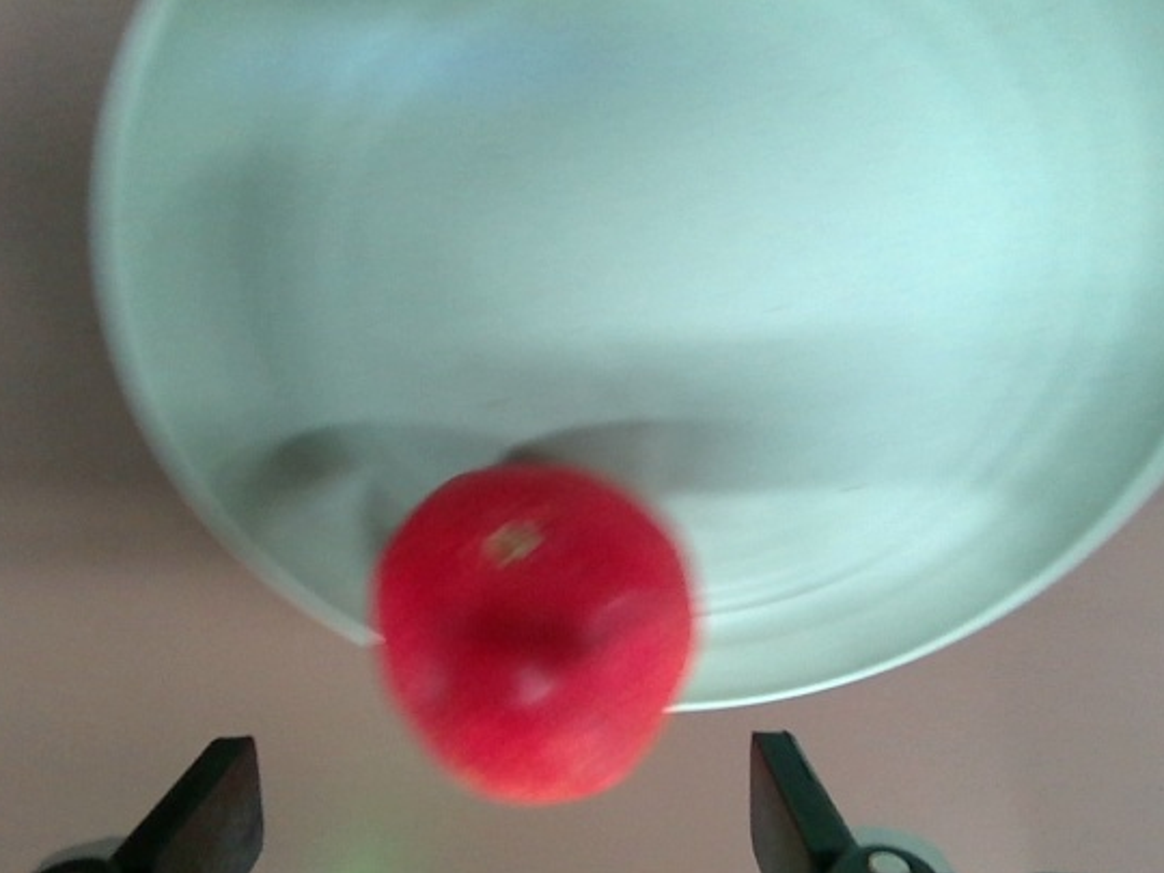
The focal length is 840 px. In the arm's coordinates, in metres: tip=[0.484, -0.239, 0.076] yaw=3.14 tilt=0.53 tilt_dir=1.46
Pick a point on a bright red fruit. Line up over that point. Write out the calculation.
Bright red fruit: at (537, 632)
Going straight down, the gripper lands at: (508, 731)
Offset right in the picture ≈ 0.005 m
Offset up in the picture ≈ 0.018 m
Picture right, in the arm's axes = (cos(yaw), sin(yaw)) = (cos(3.14), sin(3.14)) = (-1.000, 0.002)
Picture up, in the arm's axes = (-sin(yaw), cos(yaw)) = (-0.002, -1.000)
Move = offset right × picture right + offset up × picture up = 0.005 × (-1.000, 0.002) + 0.018 × (-0.002, -1.000) = (-0.005, -0.018) m
Goal = tip + move = (0.484, -0.239) + (-0.005, -0.018) = (0.479, -0.257) m
Length of the move = √((-0.005)² + (-0.018)²) = 0.019 m
Lined up before moving (within 0.02 m)? 0.019 < 0.02, so yes
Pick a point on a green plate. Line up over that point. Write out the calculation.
Green plate: at (729, 253)
Going straight down, the gripper lands at: (508, 731)
Offset right in the picture ≈ 0.044 m
Offset up in the picture ≈ 0.071 m
Picture right, in the arm's axes = (cos(yaw), sin(yaw)) = (cos(3.14), sin(3.14)) = (-1.000, 0.002)
Picture up, in the arm's axes = (-sin(yaw), cos(yaw)) = (-0.002, -1.000)
Move = offset right × picture right + offset up × picture up = 0.044 × (-1.000, 0.002) + 0.071 × (-0.002, -1.000) = (-0.044, -0.071) m
Goal = tip + move = (0.484, -0.239) + (-0.044, -0.071) = (0.440, -0.310) m
Length of the move = √((-0.044)² + (-0.071)²) = 0.084 m
Lined up before moving (within 0.02 m)? 0.084 ≥ 0.02, so no
